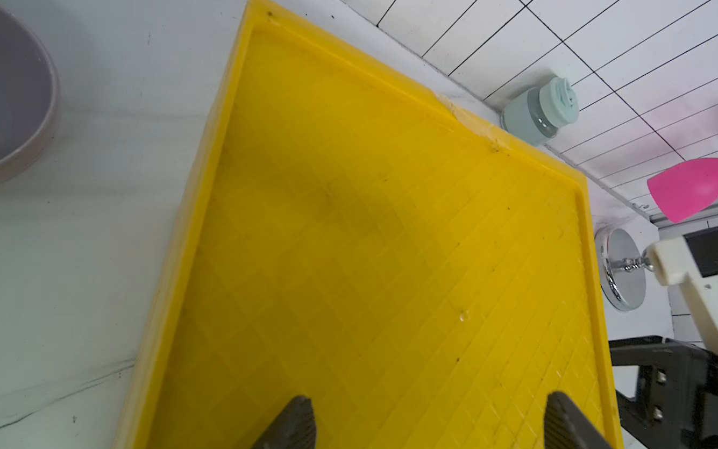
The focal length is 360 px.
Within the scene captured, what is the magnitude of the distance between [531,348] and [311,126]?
130mm

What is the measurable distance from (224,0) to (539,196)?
348 mm

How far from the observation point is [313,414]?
10.3 cm

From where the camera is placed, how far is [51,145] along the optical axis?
11.24 inches

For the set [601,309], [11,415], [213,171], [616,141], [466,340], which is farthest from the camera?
[616,141]

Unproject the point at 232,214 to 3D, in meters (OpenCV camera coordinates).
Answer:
(-0.034, -0.003, 0.109)

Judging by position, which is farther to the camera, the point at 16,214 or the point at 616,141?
the point at 616,141

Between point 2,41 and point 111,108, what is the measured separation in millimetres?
66

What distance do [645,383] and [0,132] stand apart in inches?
17.47

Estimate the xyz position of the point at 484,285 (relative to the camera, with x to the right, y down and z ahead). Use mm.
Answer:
(55, 25, 151)

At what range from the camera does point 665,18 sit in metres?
0.38

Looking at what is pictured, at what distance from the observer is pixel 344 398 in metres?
0.11

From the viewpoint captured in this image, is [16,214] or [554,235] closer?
[554,235]

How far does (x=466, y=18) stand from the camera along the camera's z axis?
0.44 metres

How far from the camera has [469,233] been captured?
15.3cm

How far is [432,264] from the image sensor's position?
0.14 m

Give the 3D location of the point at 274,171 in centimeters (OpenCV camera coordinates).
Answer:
(-2.5, -1.6, 11.8)

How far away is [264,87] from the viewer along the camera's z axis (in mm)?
122

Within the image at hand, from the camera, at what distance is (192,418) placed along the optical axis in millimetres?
96

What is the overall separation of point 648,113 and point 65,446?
74.6cm

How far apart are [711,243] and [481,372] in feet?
0.70

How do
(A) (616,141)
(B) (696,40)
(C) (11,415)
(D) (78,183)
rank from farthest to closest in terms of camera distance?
(A) (616,141) → (B) (696,40) → (D) (78,183) → (C) (11,415)

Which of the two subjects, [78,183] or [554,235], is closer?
[554,235]
